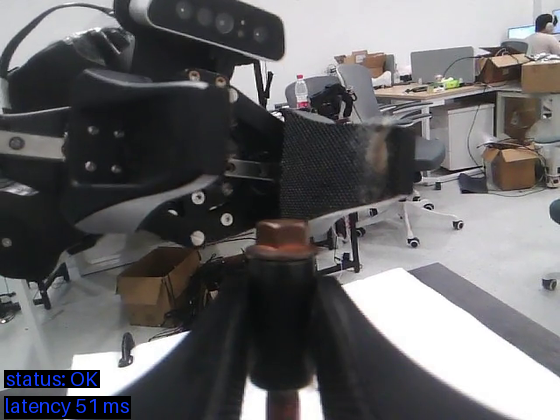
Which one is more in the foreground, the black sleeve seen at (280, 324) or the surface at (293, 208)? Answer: The black sleeve seen at (280, 324)
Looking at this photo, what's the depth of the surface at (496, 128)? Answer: Around 3.55m
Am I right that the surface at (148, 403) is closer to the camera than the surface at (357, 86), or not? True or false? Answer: True
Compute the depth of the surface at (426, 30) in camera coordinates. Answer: Around 4.39m
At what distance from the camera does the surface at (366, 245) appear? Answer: Around 2.61m
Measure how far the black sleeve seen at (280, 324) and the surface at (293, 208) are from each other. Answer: Around 0.07m
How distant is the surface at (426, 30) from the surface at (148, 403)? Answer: Around 4.86m
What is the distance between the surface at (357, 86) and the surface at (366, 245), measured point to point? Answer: Around 0.95m
